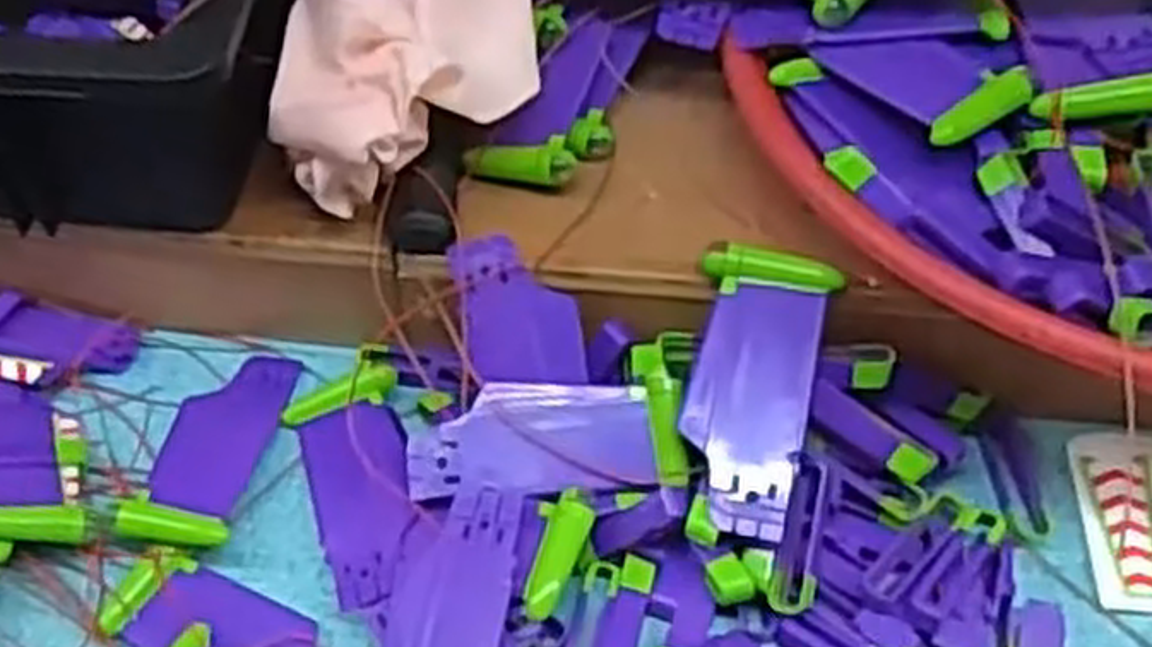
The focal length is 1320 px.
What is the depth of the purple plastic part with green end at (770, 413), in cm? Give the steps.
Endpoints: (787, 252), (719, 535)
Real span: about 9.0 cm
Apparent span = sqrt((787 - 719)^2 + (535 - 252)^2) = 291 px
Distance = focal length * real span / apparent span = 1320 * 9.0 / 291 = 40.8 cm
